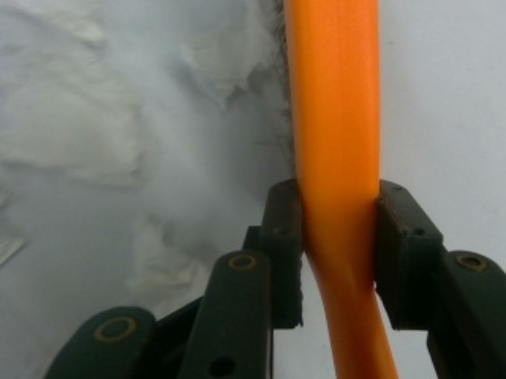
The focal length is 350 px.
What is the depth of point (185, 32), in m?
0.144
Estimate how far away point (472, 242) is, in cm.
19.3
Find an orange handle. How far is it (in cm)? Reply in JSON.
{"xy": [331, 27], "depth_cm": 8.1}
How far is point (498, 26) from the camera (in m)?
0.200
